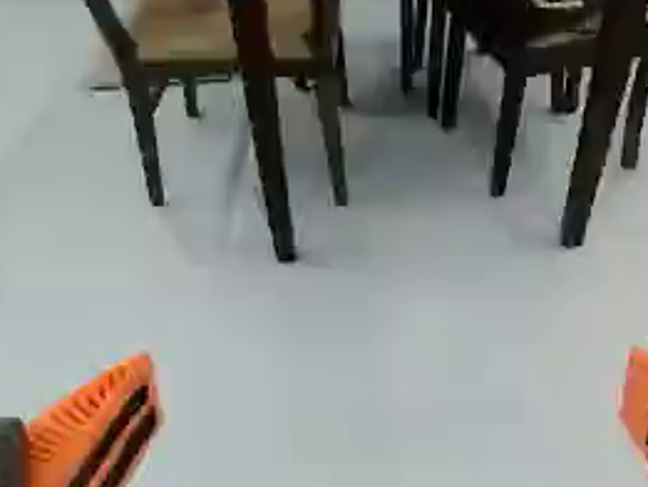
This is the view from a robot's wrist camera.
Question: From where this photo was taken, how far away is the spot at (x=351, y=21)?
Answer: 2.472 metres.

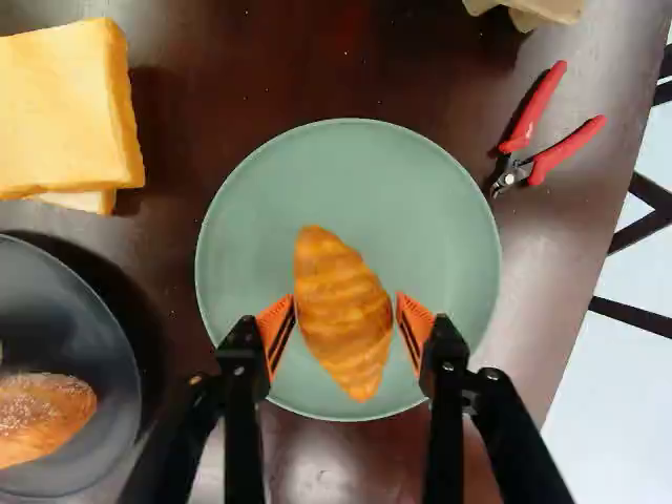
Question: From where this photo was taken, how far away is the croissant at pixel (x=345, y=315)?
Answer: 0.156 metres.

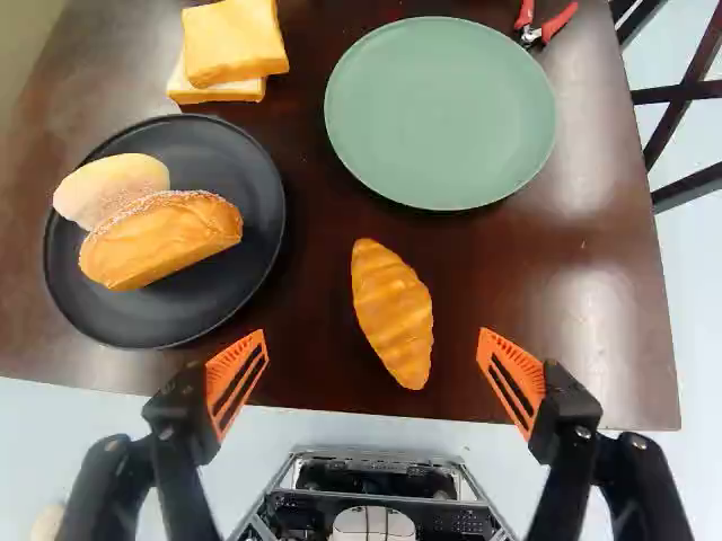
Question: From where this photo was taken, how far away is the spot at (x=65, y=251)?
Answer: 0.274 metres.

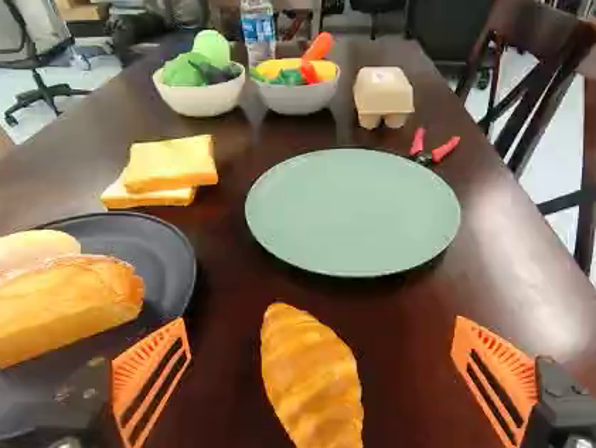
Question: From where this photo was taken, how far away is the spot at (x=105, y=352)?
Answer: 0.287 metres.

